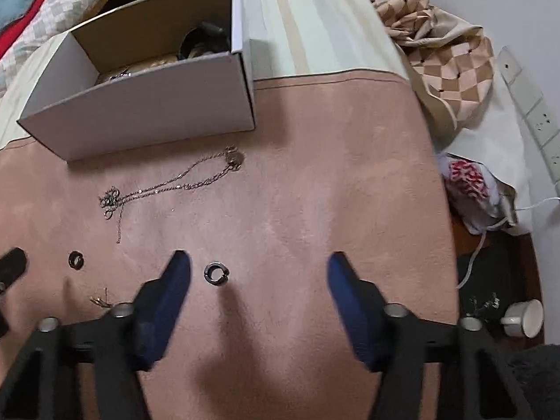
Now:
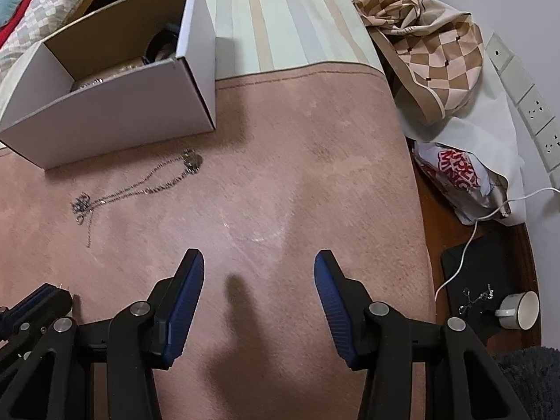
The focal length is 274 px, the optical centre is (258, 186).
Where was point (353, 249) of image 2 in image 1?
[391, 247]
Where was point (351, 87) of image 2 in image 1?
[384, 95]
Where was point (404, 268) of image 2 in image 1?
[436, 266]
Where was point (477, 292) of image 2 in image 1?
[483, 301]
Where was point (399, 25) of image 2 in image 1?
[413, 37]
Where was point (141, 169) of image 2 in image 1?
[177, 164]
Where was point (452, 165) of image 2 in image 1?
[463, 175]
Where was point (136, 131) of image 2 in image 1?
[175, 125]
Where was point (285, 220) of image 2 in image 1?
[328, 219]
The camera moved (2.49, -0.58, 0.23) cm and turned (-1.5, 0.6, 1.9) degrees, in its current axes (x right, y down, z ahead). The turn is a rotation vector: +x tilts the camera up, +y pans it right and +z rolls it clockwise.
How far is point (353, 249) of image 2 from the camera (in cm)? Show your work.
Match in image 1: (391, 247)
Lens distortion: too large to triangulate
Estimated depth ≈ 14.7 cm
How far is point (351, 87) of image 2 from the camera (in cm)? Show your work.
Match in image 1: (384, 95)
Lens distortion: too large to triangulate
Estimated depth ≈ 19.1 cm
